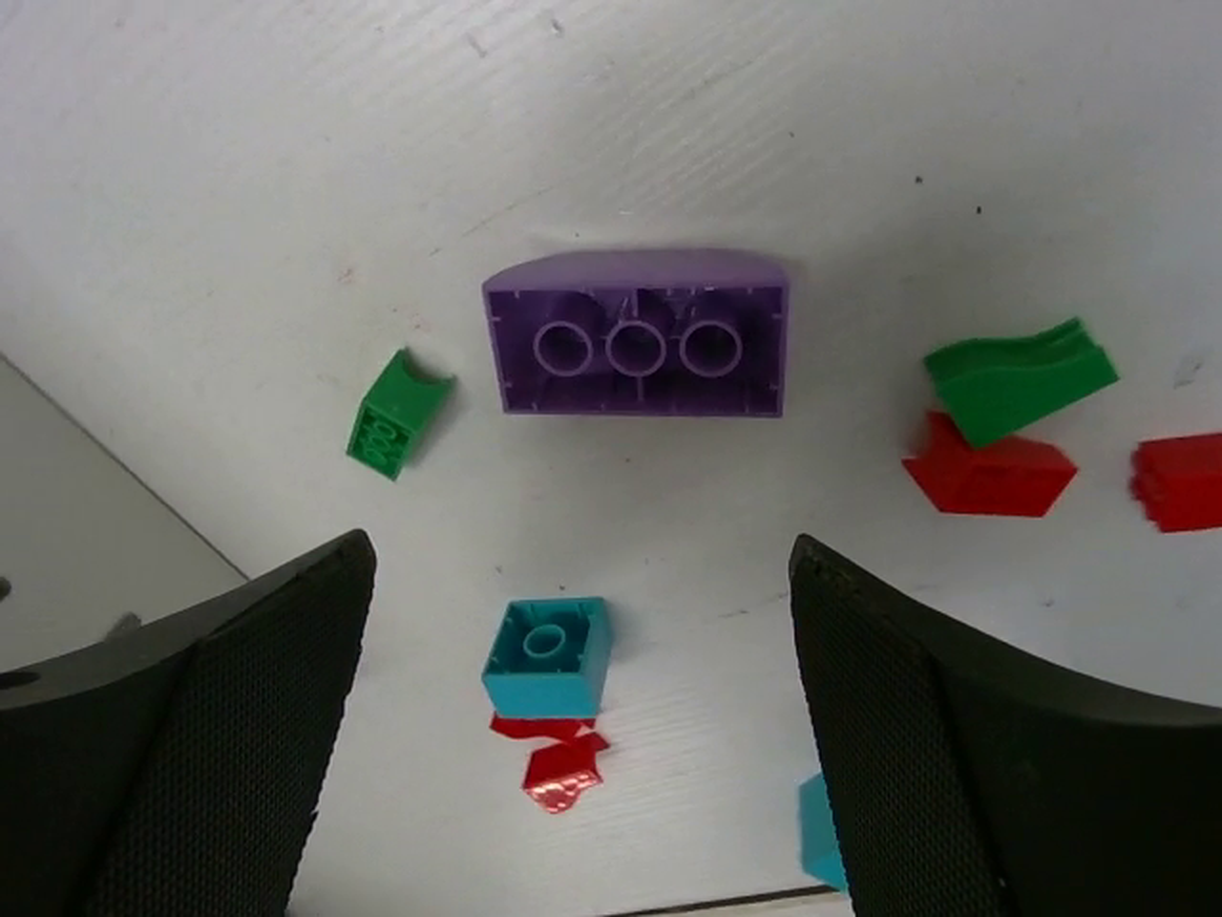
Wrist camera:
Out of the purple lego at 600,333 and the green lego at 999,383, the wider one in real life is the purple lego.
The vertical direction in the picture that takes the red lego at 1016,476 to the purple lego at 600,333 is up.
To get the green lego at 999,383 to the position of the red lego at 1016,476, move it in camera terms 1.1 cm right, 2.0 cm down and 1.3 cm forward.
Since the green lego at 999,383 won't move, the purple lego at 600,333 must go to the right in the image to meet it.
